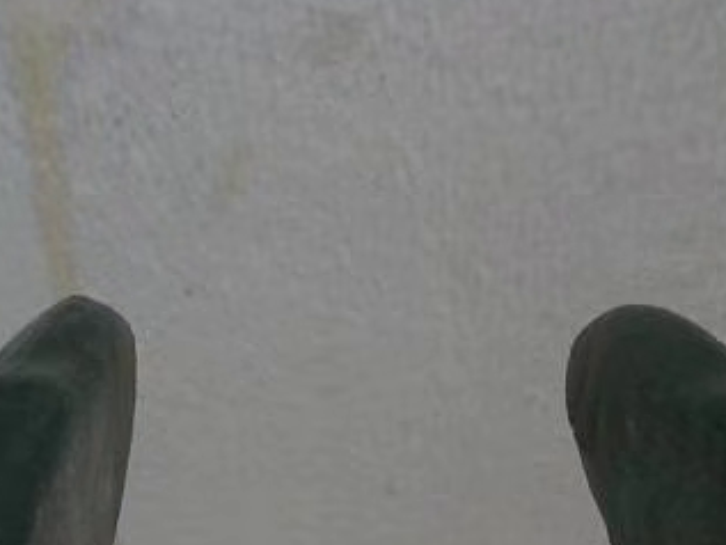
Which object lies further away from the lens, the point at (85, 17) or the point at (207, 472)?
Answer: The point at (207, 472).
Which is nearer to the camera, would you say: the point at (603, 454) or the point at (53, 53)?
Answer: The point at (603, 454).
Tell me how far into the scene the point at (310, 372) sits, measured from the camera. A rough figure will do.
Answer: Approx. 21 cm.
